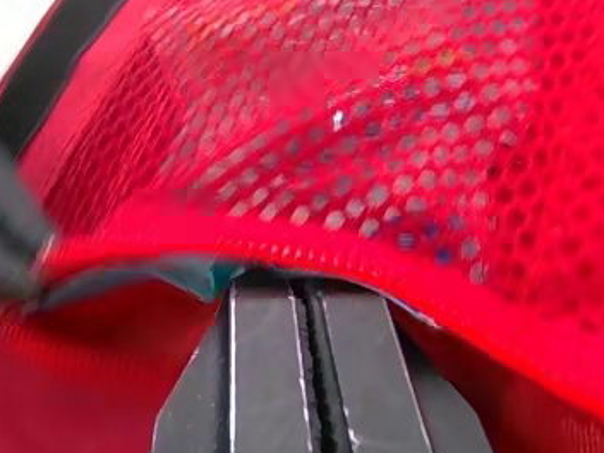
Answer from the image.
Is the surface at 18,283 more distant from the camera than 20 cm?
no
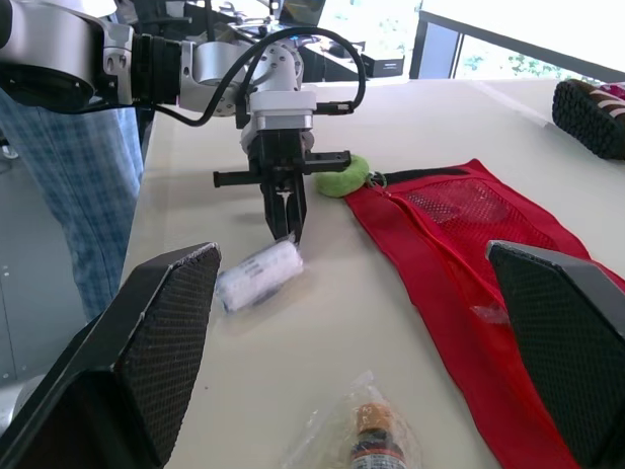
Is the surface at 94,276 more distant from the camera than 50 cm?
yes
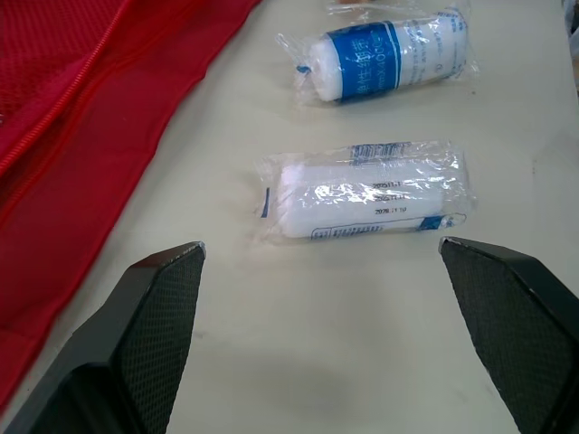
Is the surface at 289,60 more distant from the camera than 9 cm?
yes
